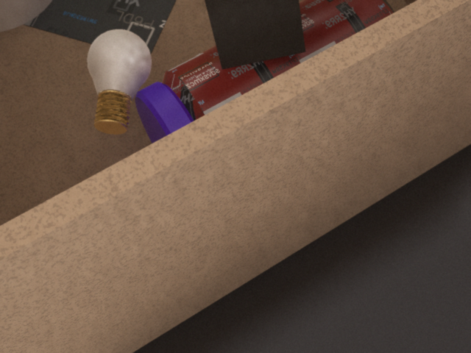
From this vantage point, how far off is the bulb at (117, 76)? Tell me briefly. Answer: Looks like 0.320 m.
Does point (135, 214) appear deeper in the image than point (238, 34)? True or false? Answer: False
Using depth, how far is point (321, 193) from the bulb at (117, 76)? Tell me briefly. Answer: 0.114 m
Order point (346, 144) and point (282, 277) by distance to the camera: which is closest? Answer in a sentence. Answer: Point (346, 144) is closest.
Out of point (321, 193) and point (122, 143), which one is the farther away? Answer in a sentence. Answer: Point (122, 143) sits farther back.
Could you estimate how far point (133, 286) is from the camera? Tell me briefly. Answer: 0.249 m.
